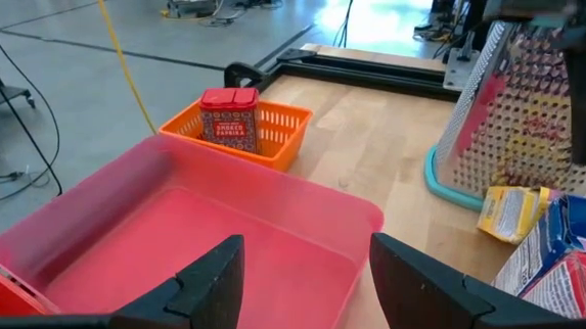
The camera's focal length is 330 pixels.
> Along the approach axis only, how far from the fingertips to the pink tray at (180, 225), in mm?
Looks like 211 mm.
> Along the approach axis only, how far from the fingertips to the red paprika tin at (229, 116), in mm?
Looks like 284 mm.
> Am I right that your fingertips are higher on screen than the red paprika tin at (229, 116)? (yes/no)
No.
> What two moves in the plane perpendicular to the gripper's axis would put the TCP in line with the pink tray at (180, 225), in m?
It's 0.108 m to the left and 0.098 m down.
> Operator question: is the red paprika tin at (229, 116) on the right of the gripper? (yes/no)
no
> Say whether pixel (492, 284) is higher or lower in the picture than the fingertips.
Pixel (492, 284) is lower in the picture.
